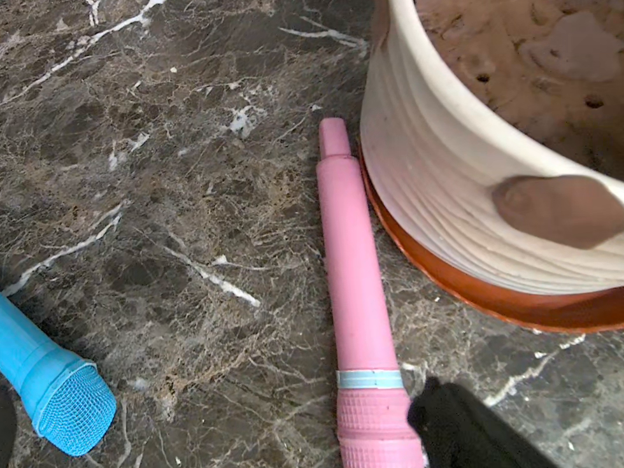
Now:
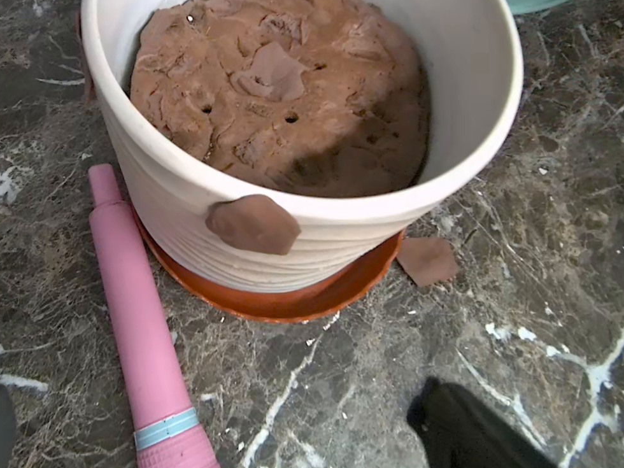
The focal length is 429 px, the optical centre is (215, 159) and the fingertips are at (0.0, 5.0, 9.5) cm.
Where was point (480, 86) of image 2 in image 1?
out of view
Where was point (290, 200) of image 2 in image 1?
out of view
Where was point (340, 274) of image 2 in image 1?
[602, 294]
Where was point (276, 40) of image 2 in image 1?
[587, 9]
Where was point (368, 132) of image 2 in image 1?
out of view
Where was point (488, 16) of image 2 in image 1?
out of view
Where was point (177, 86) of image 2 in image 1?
[454, 49]
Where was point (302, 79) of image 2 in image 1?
[617, 59]
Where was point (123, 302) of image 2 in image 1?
[344, 251]
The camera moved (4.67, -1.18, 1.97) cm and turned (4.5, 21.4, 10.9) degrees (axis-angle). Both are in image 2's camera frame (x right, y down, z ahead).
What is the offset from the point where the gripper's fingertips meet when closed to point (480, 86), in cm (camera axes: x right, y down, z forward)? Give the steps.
Same point in image 1: out of view, so can't triangulate
Estimated depth ~ 20.9 cm
Right of the camera ~ 12.9 cm
Down from the camera ~ -3.3 cm
Offset = (right, down, depth) - fingertips = (12.9, -3.3, 20.9) - (0.0, 5.0, 9.5) = (12.9, -8.3, 11.4) cm
Is that point where the fingertips would close? no
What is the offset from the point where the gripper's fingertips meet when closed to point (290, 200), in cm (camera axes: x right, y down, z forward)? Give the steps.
Same point in image 1: out of view, so can't triangulate
Estimated depth ~ 15.3 cm
Right of the camera = (x - centre x) * depth / focal length = (290 - 215) * 15.3 / 429 = 2.7 cm
Down from the camera = (y - centre y) * depth / focal length = (200 - 159) * 15.3 / 429 = 1.5 cm
Offset = (right, down, depth) - fingertips = (2.7, 1.5, 15.3) - (0.0, 5.0, 9.5) = (2.7, -3.5, 5.8) cm
Is that point where the fingertips would close? no
